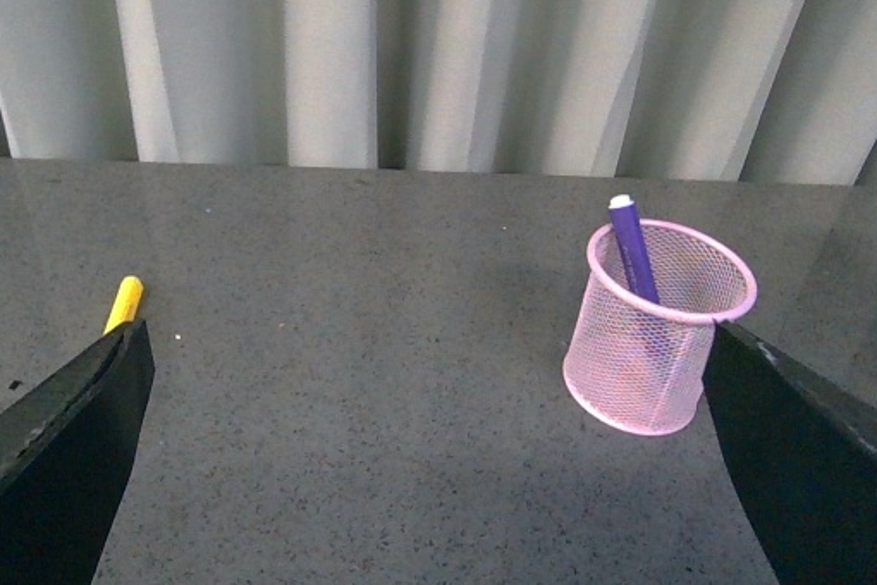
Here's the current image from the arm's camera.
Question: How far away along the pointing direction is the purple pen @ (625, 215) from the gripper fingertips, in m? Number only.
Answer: 0.256

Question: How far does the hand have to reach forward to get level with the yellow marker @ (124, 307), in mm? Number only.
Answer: 289

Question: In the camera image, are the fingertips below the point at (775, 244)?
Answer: yes

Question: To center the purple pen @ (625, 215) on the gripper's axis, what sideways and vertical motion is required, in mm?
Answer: right by 142, then down by 131

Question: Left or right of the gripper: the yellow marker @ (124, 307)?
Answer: left

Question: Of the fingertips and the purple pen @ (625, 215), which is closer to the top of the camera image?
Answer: the purple pen @ (625, 215)

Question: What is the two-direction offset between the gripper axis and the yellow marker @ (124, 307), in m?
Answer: left by 0.166, then down by 0.222

